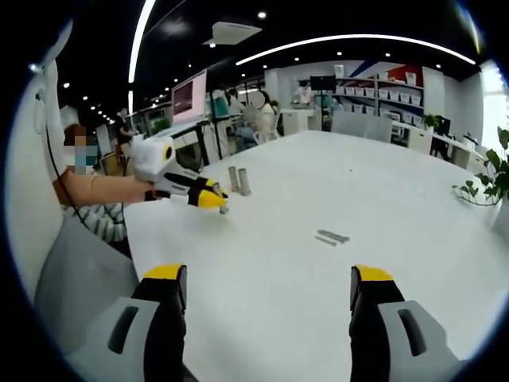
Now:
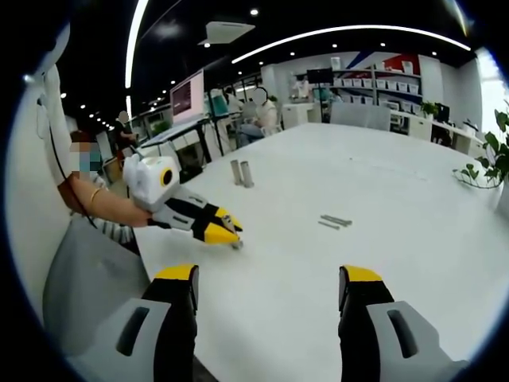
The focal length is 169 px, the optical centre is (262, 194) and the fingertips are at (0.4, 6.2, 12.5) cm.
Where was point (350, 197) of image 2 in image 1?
[348, 211]
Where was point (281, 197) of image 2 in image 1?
[277, 207]
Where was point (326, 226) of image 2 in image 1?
[323, 241]
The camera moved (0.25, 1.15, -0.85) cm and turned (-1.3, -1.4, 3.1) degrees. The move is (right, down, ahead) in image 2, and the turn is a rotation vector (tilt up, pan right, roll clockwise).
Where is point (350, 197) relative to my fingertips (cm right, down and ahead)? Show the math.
Same point in image 1: (348, 211)
Lens distortion: small
Without the rotation = (348, 211) rotated by (1.3, 1.4, -3.1) degrees = (354, 202)
Disparity in y = 202 − 197 = 5 px, too small to triangulate
Depth ≈ 31.6 cm
Right of the camera ≈ 18.0 cm
Down from the camera ≈ 0.8 cm
From the fingertips = (right, down, depth) − fingertips = (18.0, 0.8, 31.6) − (0.4, 6.2, 12.5) = (17.6, -5.4, 19.1) cm
Between the fingers? no
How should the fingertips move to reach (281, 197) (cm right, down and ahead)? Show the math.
Same point in image 1: (277, 207)
Lens distortion: small
Without the rotation = (277, 207) rotated by (1.3, 1.4, -3.1) degrees = (282, 202)
Disparity in y = 202 − 197 = 5 px, too small to triangulate
Depth ≈ 35.9 cm
Right of the camera ≈ 3.9 cm
Down from the camera ≈ 0.8 cm
From the fingertips = (right, down, depth) − fingertips = (3.9, 0.8, 35.9) − (0.4, 6.2, 12.5) = (3.5, -5.4, 23.4) cm
Between the fingers? no
